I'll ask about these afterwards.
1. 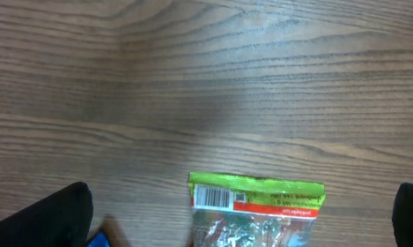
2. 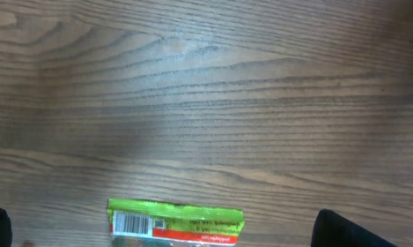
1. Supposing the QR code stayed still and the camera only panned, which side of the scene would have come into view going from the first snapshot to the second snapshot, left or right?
Right
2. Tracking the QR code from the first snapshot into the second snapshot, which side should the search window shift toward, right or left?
Left
